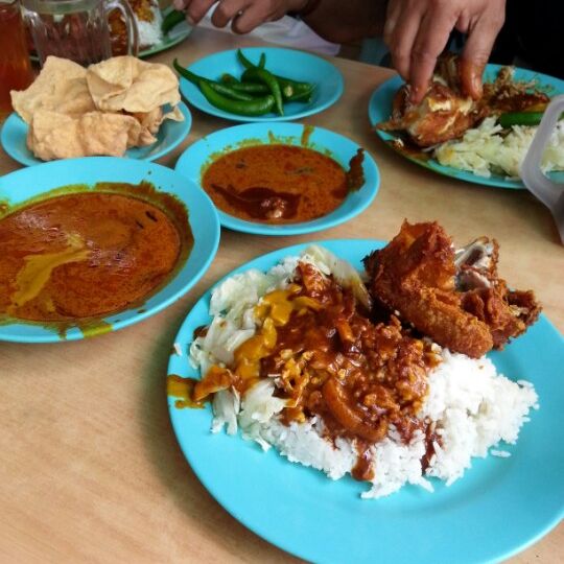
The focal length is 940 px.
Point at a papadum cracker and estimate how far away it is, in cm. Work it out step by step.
Location: (55, 91)
Endpoints: (12, 103), (86, 80)
Apparent size = √((86 - 12)² + (103 - 80)²) = 77 px
Physical size ≈ 6.7 cm
Distance from the camera = focal length × physical size / apparent size = 940 × 6.7 / 77 = 81.8 cm
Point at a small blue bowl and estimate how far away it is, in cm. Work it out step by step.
Location: (284, 136)
Endpoints: (184, 153), (378, 186)
Apparent size = √((378 - 184)² + (186 - 153)²) = 197 px
Physical size ≈ 17.2 cm
Distance from the camera = focal length × physical size / apparent size = 940 × 17.2 / 197 = 82.1 cm
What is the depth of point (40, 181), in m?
0.736
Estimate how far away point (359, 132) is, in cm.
88.3
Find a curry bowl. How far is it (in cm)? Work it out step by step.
Location: (282, 177)
Endpoints: (175, 168), (378, 185)
Apparent size = √((378 - 175)² + (185 - 168)²) = 204 px
Physical size ≈ 17.3 cm
Distance from the camera = focal length × physical size / apparent size = 940 × 17.3 / 204 = 79.7 cm
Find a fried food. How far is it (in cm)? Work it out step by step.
Location: (448, 290)
Endpoints: (375, 251), (523, 330)
Apparent size = √((523 - 375)² + (330 - 251)²) = 168 px
Physical size ≈ 11.0 cm
Distance from the camera = focal length × physical size / apparent size = 940 × 11.0 / 168 = 61.5 cm
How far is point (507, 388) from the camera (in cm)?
61.0
